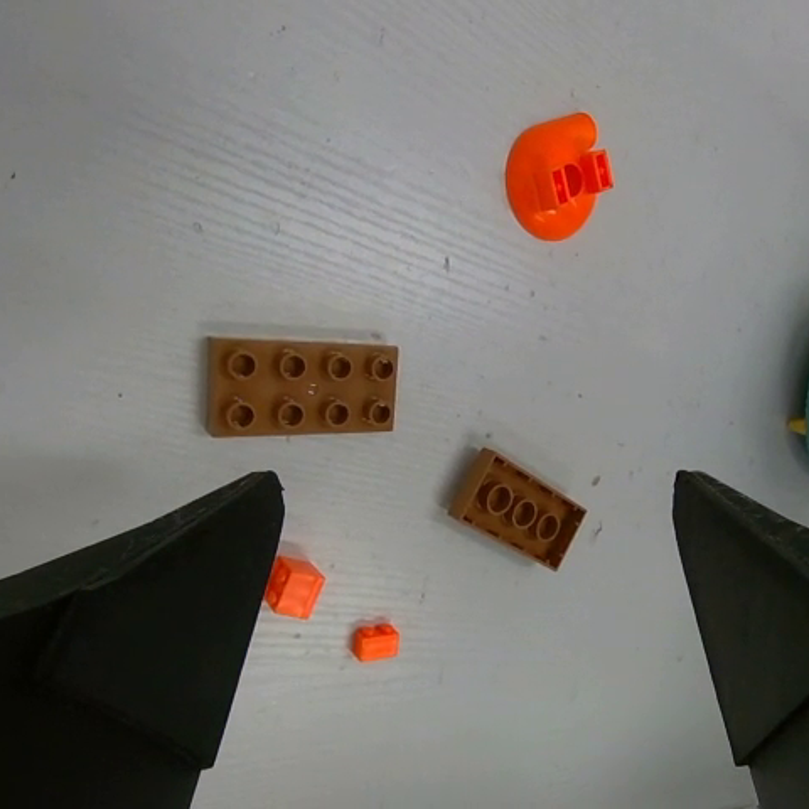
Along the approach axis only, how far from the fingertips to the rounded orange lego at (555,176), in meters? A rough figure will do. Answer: About 0.15 m
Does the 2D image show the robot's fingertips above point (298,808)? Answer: Yes
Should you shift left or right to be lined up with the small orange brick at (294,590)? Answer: Left
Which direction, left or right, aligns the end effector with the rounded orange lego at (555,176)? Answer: Right
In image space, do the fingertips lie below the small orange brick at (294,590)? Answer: No
